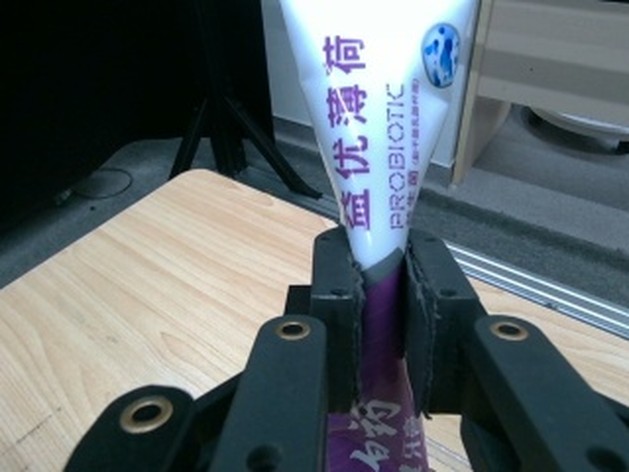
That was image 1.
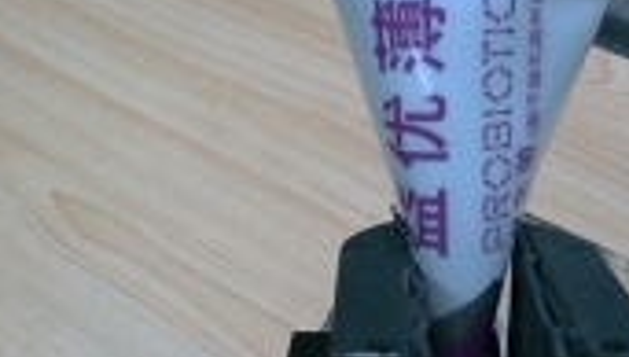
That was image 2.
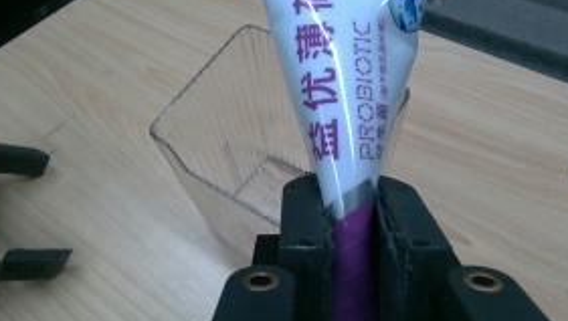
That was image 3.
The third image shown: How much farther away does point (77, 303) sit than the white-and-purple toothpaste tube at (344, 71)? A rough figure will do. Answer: 8 inches.
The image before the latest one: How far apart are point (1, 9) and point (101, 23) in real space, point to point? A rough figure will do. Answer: 2 inches.
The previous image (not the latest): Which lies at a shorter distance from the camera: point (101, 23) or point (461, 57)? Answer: Point (461, 57).
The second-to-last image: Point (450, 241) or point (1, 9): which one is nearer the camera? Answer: Point (450, 241).
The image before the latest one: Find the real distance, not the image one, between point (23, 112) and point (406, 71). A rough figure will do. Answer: 11 inches.
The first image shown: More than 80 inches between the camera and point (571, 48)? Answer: No.
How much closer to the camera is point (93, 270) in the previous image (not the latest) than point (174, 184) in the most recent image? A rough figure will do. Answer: 3 inches.
